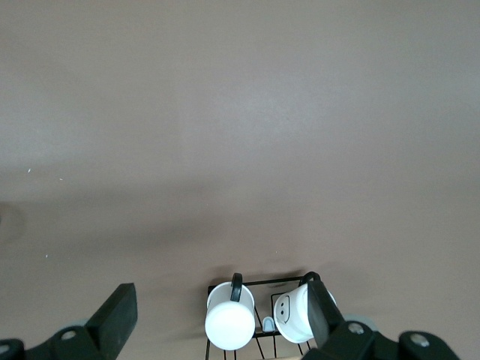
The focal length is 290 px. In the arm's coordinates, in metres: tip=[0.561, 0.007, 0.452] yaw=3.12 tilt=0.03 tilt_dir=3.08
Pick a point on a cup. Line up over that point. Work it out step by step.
Cup: pixel (230, 304)
Spot straight below the gripper: (229, 184)
Gap right in the image: about -0.001 m
Gap up in the image: about -0.191 m
Image right, in the arm's axes = (cos(yaw), sin(yaw)) = (cos(3.12), sin(3.12)) = (-1.000, 0.022)
Image up, in the arm's axes = (-sin(yaw), cos(yaw)) = (-0.022, -1.000)
Move = gap right * image right + gap up * image up = -0.001 * (-1.000, 0.022) + (-0.191) * (-0.022, -1.000) = (0.005, 0.191) m
Goal = tip + move = (0.561, 0.007) + (0.005, 0.191) = (0.566, 0.198) m
Length of the move = sqrt(0.005^2 + 0.191^2) = 0.191 m
Lined up before moving (within 0.02 m)? 0.191 >= 0.02, so no
